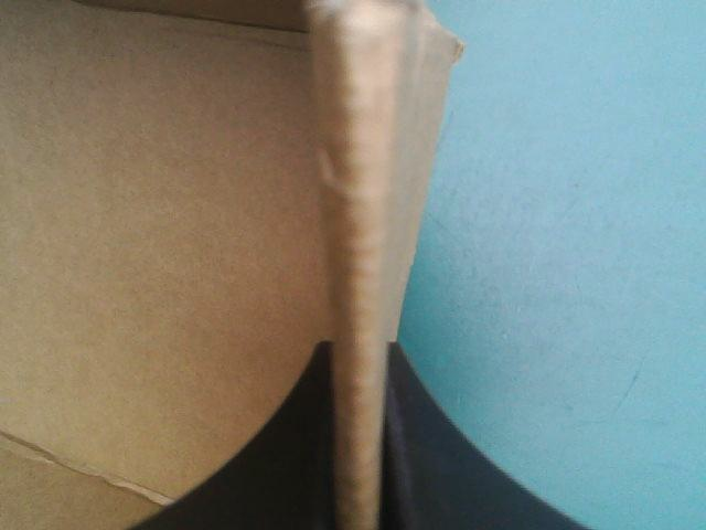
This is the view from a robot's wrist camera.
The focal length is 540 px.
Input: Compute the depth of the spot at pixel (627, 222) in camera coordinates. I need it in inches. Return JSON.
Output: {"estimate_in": 11.4}
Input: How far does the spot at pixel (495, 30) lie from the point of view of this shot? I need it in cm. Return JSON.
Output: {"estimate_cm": 31.3}
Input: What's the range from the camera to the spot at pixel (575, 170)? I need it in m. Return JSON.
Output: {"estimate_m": 0.296}
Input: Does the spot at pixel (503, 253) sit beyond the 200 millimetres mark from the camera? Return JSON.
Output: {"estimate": true}
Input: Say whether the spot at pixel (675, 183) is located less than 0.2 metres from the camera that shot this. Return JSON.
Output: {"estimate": false}
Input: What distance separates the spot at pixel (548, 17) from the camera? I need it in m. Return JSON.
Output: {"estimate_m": 0.310}
